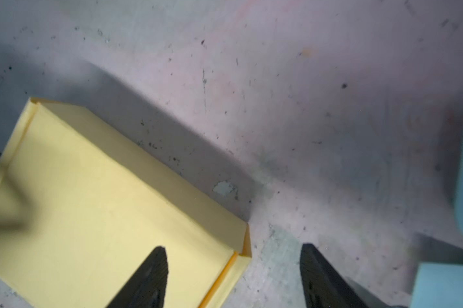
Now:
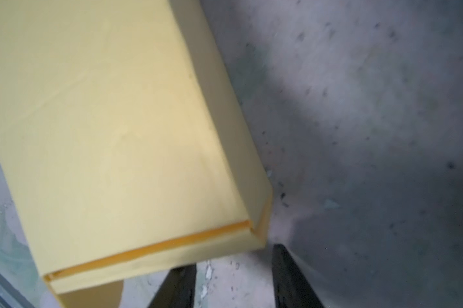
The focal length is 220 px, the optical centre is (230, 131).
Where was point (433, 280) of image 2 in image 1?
out of view
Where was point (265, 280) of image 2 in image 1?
out of view
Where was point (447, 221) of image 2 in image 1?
out of view
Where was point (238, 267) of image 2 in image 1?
out of view
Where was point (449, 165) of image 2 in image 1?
out of view
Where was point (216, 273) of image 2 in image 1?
out of view
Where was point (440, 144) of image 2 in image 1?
out of view
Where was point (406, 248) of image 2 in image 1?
out of view
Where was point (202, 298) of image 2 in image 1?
out of view
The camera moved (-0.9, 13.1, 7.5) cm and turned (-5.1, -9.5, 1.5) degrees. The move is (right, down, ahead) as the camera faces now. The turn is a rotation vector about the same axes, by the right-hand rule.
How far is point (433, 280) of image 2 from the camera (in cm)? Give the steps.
Same point in image 1: out of view, so can't triangulate
Estimated depth ≈ 8.8 cm
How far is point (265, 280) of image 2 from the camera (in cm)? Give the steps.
Same point in image 1: out of view, so can't triangulate
Estimated depth ≈ 11.1 cm
